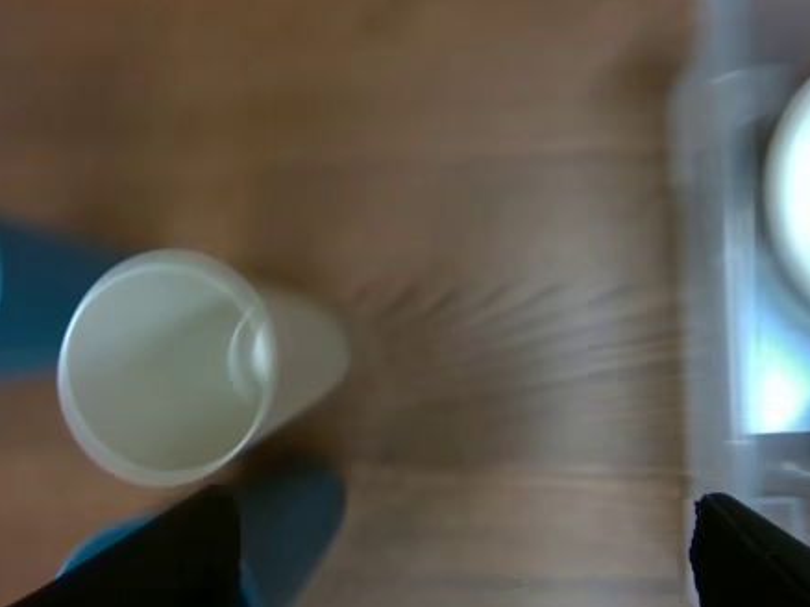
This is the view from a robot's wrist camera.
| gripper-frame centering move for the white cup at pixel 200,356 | left: 163 mm, then down: 115 mm |
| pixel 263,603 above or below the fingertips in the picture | below |
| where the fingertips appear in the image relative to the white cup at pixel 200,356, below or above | below |
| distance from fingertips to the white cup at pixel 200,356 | 310 mm |
